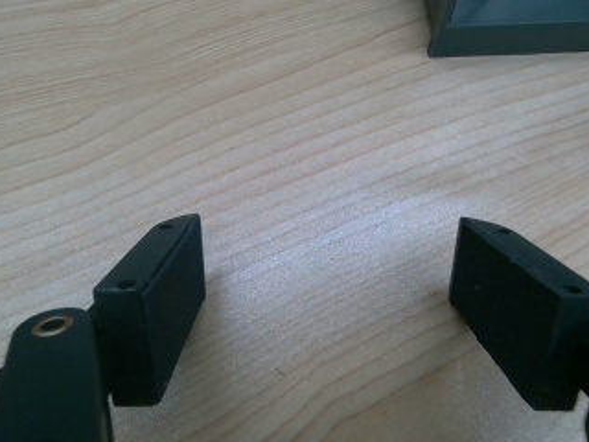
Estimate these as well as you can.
estimated depth of the basket at pixel x=545, y=23 = 14cm
z offset the surface at x=4, y=140 from the surface at x=488, y=395 = 4cm
Euclidean the surface at x=212, y=52–the basket at pixel x=545, y=23 = 12cm
camera range to the surface at x=212, y=52 = 15cm
lens-to-surface at x=450, y=151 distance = 13cm
